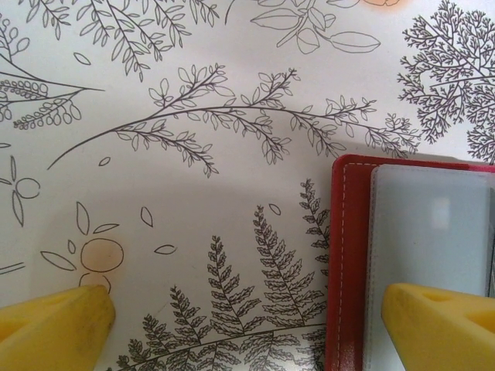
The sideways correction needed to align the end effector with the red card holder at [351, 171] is 1.3 inches right.
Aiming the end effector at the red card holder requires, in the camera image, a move up.
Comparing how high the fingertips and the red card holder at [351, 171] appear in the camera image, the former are lower.
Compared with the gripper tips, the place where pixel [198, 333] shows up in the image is lower.
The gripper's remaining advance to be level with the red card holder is 0.9 inches.
